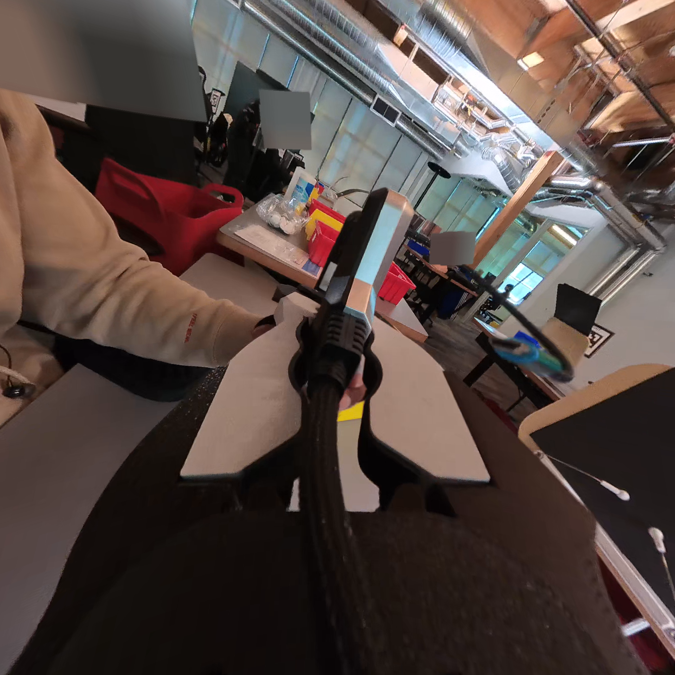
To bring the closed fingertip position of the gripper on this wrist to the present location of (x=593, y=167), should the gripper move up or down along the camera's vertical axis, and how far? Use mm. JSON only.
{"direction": "up", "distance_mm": 2090}

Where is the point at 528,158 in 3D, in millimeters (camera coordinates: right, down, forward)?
(2734, -2564, 4045)

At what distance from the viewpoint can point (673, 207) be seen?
134.54 inches

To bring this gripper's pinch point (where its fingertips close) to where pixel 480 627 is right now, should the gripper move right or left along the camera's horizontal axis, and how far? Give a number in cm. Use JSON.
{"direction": "right", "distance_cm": 2.1}

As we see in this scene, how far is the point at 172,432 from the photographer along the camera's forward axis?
71 millimetres

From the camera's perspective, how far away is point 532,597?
1.70 inches

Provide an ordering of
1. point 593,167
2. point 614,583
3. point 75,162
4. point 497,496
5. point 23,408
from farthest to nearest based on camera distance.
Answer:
point 593,167 → point 614,583 → point 75,162 → point 23,408 → point 497,496

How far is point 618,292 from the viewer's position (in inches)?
165.69

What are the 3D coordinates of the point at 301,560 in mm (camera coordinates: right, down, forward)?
(-6, 36, 46)

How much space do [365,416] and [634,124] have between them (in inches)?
196.21

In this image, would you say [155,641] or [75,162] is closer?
[155,641]

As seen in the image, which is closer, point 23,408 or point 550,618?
point 550,618

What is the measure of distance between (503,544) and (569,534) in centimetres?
1.4

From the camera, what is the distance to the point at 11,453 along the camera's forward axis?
25.1 centimetres

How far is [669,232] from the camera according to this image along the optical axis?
384.3cm

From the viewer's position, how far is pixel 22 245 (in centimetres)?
27.9

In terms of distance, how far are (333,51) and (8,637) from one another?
682.7 centimetres

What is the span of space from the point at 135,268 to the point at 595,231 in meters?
5.83

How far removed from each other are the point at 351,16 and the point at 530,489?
20.258 ft

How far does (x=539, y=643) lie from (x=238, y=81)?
6.76 metres

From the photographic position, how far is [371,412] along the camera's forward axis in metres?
0.08

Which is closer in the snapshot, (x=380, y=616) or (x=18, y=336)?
(x=380, y=616)

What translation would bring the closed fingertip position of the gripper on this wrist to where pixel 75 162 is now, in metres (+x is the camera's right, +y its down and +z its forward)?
(-0.703, -0.461, 0.615)

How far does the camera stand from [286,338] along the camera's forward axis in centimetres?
10.8

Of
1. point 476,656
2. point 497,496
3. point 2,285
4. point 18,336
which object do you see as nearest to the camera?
point 476,656

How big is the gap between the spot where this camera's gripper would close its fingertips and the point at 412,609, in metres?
0.11

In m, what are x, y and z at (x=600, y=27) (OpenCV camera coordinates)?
(2.190, -2.576, 2.354)
